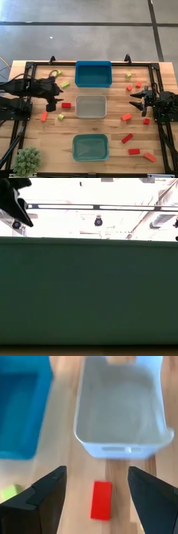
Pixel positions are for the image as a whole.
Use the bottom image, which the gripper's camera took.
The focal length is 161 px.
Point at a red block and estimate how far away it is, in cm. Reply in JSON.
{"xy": [101, 499], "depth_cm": 25.7}
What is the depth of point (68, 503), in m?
0.274
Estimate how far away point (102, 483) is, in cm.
26.7
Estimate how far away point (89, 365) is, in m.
0.310
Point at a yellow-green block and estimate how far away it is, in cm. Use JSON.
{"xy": [11, 492], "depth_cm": 28.5}
